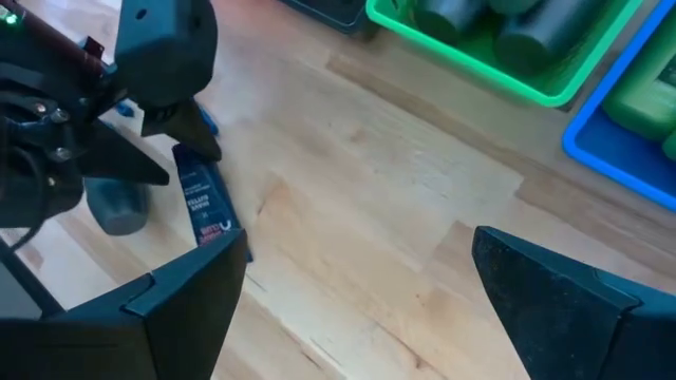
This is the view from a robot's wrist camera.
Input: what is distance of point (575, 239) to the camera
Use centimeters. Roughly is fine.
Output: about 20 cm
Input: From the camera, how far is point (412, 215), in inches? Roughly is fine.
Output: about 9 in
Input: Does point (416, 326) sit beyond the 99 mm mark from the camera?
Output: yes
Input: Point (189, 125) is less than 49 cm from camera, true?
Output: yes
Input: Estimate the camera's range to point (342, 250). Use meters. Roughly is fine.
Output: about 0.24 m
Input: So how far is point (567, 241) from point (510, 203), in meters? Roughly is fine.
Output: about 0.04 m
